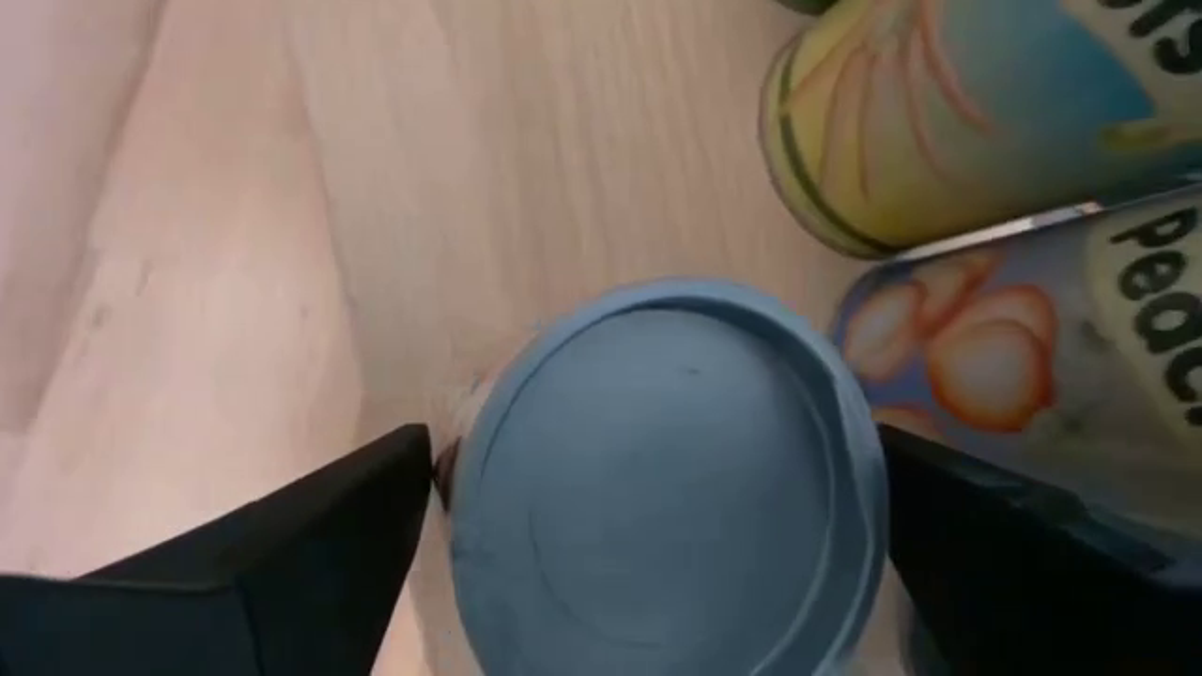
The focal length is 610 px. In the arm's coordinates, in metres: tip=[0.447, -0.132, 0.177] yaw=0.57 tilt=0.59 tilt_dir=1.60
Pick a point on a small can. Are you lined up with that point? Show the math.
Small can: pixel (1020, 340)
Where the gripper would land: (651, 446)
Gap right in the image ≈ 0.065 m
Gap up in the image ≈ 0.019 m
Image right, in the arm's axes = (cos(yaw), sin(yaw)) = (cos(0.57), sin(0.57)) = (0.842, 0.540)
Image up, in the arm's axes = (-sin(yaw), cos(yaw)) = (-0.540, 0.842)
Move = gap right × image right + gap up × image up = 0.065 × (0.842, 0.540) + 0.019 × (-0.540, 0.842) = (0.044, 0.051) m
Goal = tip + move = (0.447, -0.132) + (0.044, 0.051) = (0.491, -0.081) m
Distance to move = √(0.044² + 0.051²) = 0.067 m
Lined up (within 0.02 m)? 0.067 ≥ 0.02, so no
